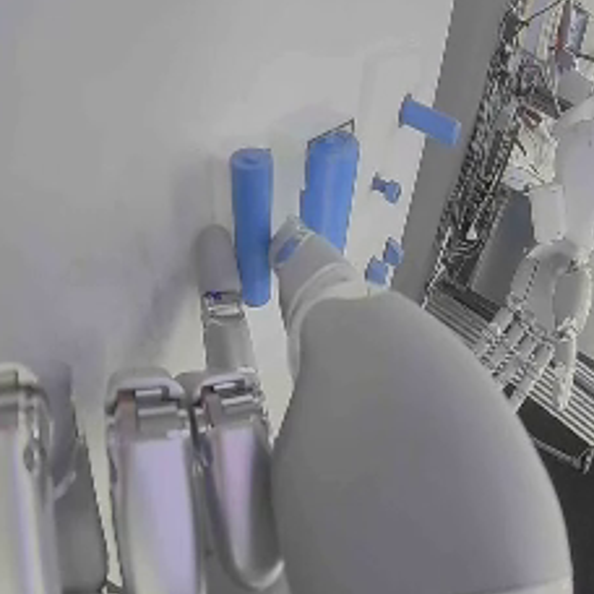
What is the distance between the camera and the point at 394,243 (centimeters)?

About 33.2 centimeters

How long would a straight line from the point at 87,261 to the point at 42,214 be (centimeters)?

About 2.0 centimeters

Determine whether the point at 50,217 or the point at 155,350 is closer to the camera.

The point at 50,217

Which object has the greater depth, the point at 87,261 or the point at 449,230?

The point at 449,230

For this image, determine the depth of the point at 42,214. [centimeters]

About 8.0 centimeters

